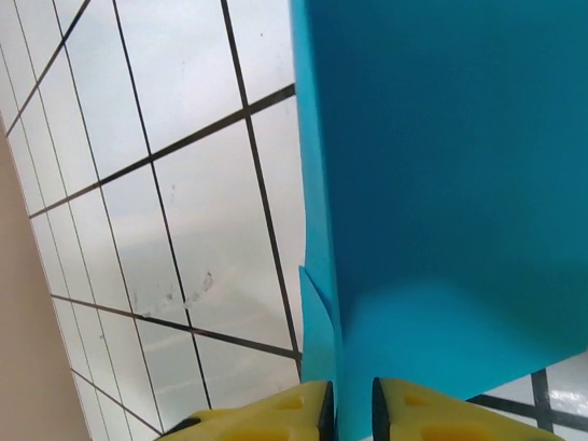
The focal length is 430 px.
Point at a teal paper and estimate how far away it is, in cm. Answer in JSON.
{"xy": [477, 112], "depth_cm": 9.4}
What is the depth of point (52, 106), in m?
0.350
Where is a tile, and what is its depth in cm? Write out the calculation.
Location: (94, 45)
Edges: (86, 10), (122, 167)
Span in pixels = √((122 - 86)² + (167 - 10)²) = 161 px
Physical span ≈ 9.5 cm
Depth = focal length × physical span / span in pixels = 430 × 9.5 / 161 = 25.4 cm
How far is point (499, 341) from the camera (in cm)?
10.5
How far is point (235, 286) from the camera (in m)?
0.201
